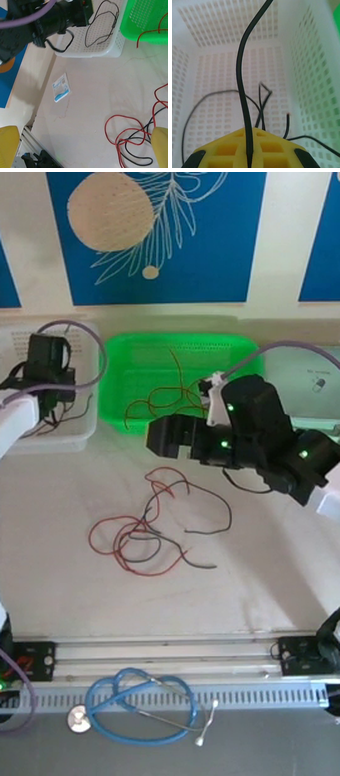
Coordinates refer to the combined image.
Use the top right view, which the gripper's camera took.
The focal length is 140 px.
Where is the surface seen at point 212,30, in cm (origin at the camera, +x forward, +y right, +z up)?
(25.0, -8.2, 10.0)

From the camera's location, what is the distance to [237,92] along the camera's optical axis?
24.1cm

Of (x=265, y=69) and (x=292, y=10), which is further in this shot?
(x=265, y=69)

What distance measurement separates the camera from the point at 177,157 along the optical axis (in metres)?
0.208

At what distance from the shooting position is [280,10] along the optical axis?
0.718 feet

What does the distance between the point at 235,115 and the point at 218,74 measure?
0.285ft

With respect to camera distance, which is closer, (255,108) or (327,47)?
(327,47)

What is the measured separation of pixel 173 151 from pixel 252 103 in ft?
0.474

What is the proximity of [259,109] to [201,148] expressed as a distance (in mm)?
163

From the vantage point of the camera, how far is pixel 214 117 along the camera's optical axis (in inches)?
9.01

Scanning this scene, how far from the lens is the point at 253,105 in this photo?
22.9 centimetres

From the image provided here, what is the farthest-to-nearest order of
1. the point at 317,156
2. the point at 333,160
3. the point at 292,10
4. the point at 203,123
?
the point at 203,123
the point at 292,10
the point at 317,156
the point at 333,160

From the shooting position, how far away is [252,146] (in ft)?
0.217

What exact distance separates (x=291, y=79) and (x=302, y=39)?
0.066 meters

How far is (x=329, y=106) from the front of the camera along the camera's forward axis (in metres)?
0.140

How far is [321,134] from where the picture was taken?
0.153 metres

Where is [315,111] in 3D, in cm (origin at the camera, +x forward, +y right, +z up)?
(16.5, 7.0, -3.2)
